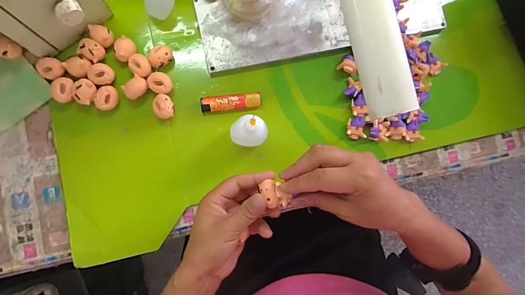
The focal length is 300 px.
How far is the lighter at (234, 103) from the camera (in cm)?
40.7
